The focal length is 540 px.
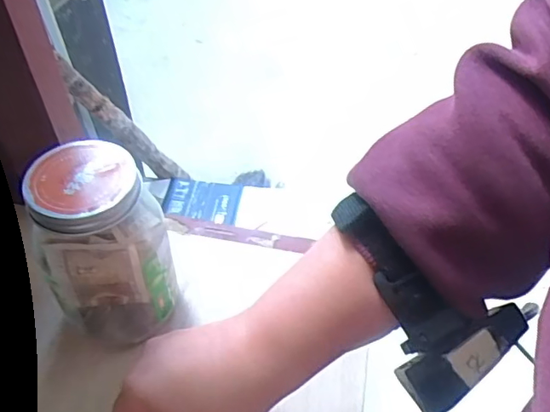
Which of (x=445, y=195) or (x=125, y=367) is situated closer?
(x=445, y=195)

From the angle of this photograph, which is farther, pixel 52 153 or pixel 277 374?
pixel 52 153

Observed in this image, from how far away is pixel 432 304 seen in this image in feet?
0.85

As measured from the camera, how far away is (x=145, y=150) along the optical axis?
1.00 m

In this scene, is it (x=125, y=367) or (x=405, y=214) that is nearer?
(x=405, y=214)

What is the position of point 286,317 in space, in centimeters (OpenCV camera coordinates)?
(0.6, 5.5, 26.5)

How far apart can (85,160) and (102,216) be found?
0.136ft

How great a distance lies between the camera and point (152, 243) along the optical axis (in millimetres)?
325

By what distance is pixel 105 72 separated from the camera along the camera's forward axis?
107.3 cm

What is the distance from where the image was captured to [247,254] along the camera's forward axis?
0.43m

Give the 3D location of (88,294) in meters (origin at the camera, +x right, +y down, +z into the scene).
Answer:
(-0.117, 0.055, 0.337)

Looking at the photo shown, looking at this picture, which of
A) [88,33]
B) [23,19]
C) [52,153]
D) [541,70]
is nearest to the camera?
[541,70]

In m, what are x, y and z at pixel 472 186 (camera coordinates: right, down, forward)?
(0.089, -0.009, 0.242)

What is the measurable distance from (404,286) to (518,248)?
0.05 meters

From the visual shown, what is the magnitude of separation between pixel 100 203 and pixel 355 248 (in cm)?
13.6

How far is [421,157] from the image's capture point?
0.26 m

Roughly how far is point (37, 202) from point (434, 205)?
0.661 ft

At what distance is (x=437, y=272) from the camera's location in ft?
0.81

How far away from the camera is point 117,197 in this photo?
287mm

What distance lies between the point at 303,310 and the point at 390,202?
67 millimetres

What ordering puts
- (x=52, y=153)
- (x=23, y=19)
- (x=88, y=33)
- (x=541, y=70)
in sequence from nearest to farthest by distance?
(x=541, y=70) < (x=52, y=153) < (x=23, y=19) < (x=88, y=33)

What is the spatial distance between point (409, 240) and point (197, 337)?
0.411 feet

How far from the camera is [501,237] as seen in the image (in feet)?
0.80
